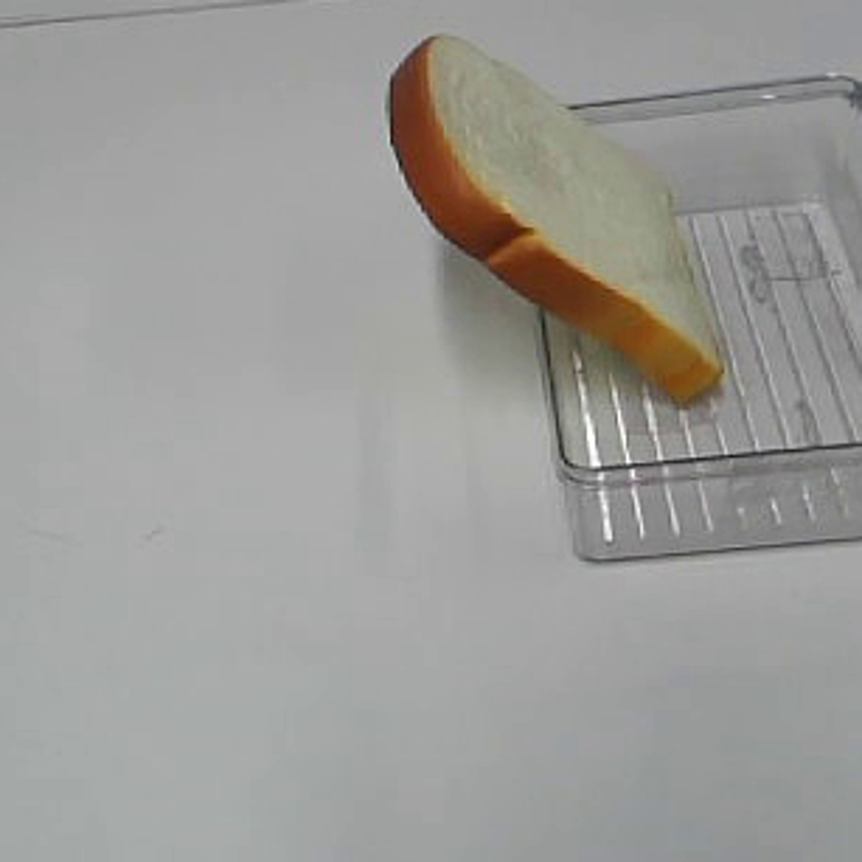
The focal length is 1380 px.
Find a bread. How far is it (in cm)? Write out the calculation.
Pixel: (515, 178)
Opposite edges: (392, 91), (715, 324)
Size in the image = sqrt((715 - 392)^2 + (324 - 91)^2) = 398 px
Physical size: about 13.9 cm
Depth = focal length * physical size / size in the image = 1380 * 13.9 / 398 = 48.2 cm
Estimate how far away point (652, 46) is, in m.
0.631
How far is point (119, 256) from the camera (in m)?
0.570
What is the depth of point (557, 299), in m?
0.447
